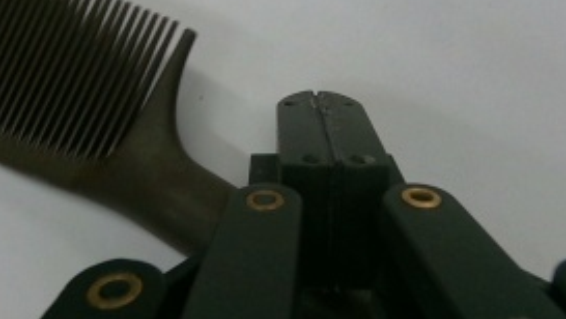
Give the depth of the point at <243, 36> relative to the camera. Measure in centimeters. 11.6 centimetres
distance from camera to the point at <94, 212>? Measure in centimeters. 10.0 centimetres
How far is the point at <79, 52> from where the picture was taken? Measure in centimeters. 10.3 centimetres
